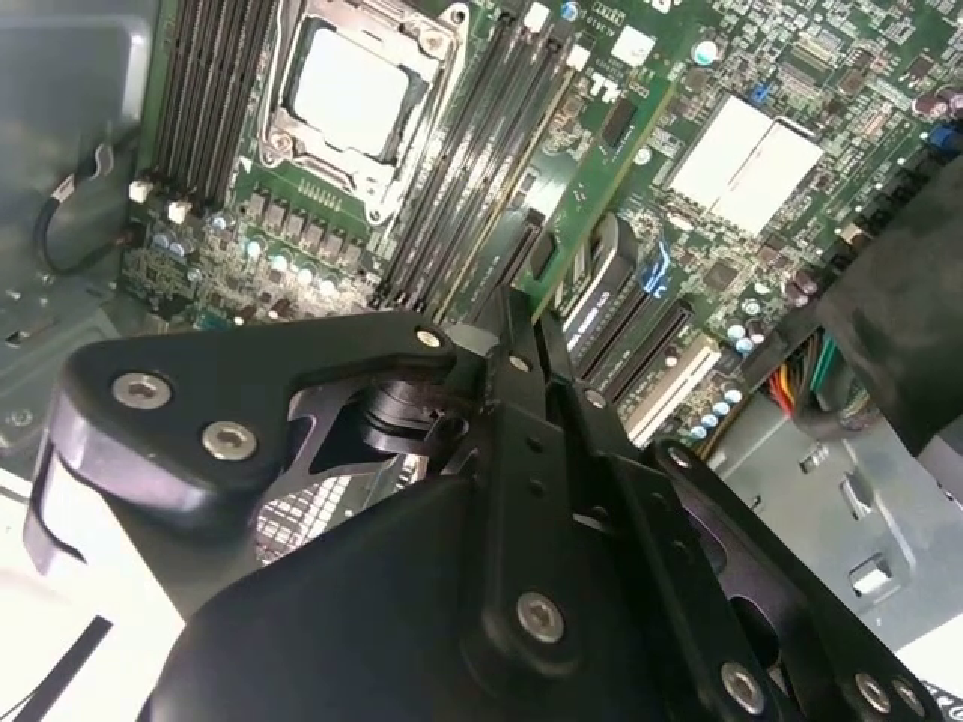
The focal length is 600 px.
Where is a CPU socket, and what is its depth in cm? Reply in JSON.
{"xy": [363, 75], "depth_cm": 24.7}
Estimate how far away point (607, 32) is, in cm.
23.1
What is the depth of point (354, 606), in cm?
6.4
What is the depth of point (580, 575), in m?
0.073
